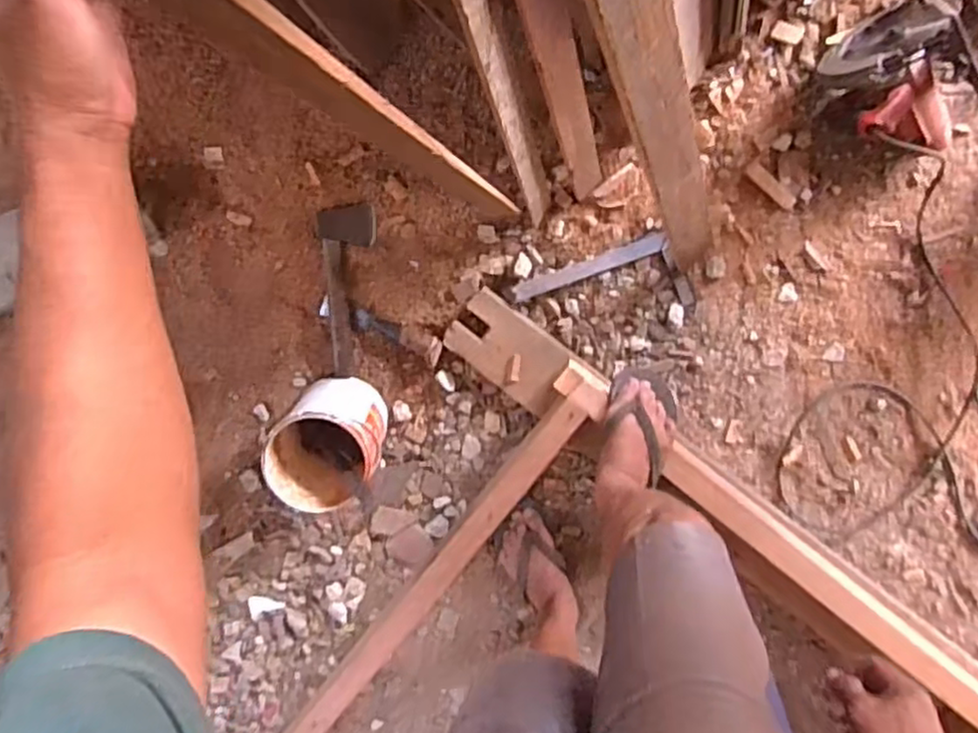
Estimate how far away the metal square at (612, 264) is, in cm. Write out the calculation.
Endpoints: (509, 293), (693, 293)
True span ~ 33.8 cm
Span in pixels = 693 - 509 = 184 px
Focal length ~ 700 px
Depth = focal length * true span / span in pixels = 700 * 33.8 / 184 = 128.6 cm
